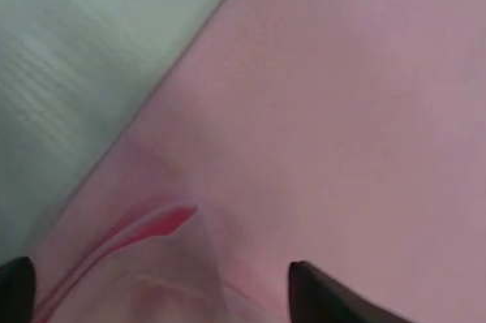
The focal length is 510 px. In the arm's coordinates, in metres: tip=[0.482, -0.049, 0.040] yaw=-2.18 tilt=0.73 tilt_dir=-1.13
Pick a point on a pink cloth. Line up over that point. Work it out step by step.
Pink cloth: at (388, 129)
Where the gripper would land: (141, 248)
Offset right in the picture ≈ 0.096 m
Offset up in the picture ≈ 0.035 m
Picture right, in the arm's axes = (cos(yaw), sin(yaw)) = (cos(-2.18), sin(-2.18)) = (-0.572, -0.820)
Picture up, in the arm's axes = (-sin(yaw), cos(yaw)) = (0.820, -0.572)
Move = offset right × picture right + offset up × picture up = 0.096 × (-0.572, -0.820) + 0.035 × (0.820, -0.572) = (-0.026, -0.099) m
Target = tip + move = (0.482, -0.049) + (-0.026, -0.099) = (0.456, -0.148) m
Distance to move = √((-0.026)² + (-0.099)²) = 0.102 m
Lined up before the move (within 0.02 m)? 0.102 ≥ 0.02, so no
